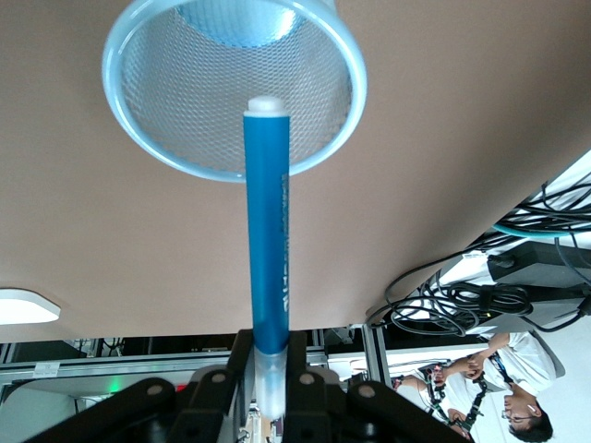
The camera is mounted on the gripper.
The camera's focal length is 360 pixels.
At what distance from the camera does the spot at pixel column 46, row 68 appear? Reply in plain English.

20.8 cm.

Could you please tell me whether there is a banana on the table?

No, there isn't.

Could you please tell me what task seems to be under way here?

Placing a marker in a holder

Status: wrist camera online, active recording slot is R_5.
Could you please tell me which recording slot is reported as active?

The active recording slot is R_5.

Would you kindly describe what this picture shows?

An upside-down view shows a black gripper holding a blue marker near a pale blue mesh container on a brown surface, with tangled cables and a person in a white shirt in the background.

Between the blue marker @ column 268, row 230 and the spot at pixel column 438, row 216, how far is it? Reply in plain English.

I'd say 33.7 cm.

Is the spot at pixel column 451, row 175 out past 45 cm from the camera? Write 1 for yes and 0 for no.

0

